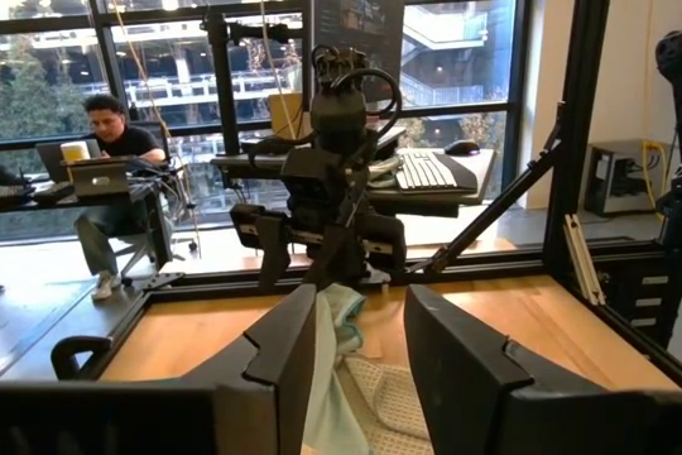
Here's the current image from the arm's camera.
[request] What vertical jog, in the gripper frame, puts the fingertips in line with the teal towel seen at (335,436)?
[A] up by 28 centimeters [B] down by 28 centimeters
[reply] B
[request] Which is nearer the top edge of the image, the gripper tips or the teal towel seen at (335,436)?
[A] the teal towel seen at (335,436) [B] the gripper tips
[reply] B
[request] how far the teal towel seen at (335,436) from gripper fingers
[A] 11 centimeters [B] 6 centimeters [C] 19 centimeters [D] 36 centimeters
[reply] D
